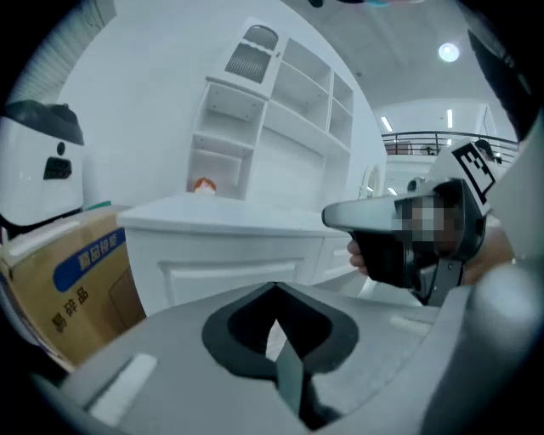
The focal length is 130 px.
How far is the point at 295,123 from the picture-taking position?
2.000ft

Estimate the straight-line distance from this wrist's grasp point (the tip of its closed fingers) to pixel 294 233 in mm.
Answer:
139

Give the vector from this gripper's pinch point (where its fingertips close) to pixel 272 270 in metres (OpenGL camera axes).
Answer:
(-0.009, -0.053, -0.138)

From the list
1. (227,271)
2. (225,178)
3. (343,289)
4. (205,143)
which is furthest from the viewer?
(343,289)

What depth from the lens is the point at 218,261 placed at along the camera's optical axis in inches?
7.50

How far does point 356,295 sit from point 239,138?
1.21 metres

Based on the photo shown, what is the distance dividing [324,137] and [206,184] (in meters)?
0.72

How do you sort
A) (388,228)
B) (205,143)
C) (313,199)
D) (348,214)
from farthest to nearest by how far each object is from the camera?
(313,199) > (205,143) > (348,214) > (388,228)

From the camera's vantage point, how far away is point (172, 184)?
1.227 ft

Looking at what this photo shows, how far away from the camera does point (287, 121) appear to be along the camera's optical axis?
1.992 feet

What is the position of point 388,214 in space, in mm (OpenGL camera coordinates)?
(89, 3, -80)

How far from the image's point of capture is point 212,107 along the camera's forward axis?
505 mm

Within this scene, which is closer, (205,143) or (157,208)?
(157,208)

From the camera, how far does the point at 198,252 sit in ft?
0.56

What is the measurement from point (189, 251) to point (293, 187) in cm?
82.0

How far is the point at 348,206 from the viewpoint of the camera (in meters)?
0.10

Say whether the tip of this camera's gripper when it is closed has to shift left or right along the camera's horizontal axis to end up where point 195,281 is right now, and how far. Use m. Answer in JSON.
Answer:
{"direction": "left", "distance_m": 0.135}

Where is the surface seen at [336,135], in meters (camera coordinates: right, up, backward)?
(0.501, 0.657, -0.850)

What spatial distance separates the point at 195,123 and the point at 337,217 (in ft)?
1.84

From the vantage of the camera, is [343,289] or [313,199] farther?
[313,199]

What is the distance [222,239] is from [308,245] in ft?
0.59

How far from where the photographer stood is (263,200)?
2.660ft

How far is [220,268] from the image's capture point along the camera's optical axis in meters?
0.20

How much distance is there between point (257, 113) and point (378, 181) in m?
1.78

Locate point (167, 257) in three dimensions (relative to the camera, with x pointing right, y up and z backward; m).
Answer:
(-0.153, -0.058, -0.151)

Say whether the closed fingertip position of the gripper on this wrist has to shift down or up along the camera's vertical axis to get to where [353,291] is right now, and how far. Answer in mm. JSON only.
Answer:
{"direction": "down", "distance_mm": 433}

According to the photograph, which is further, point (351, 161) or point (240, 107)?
point (351, 161)
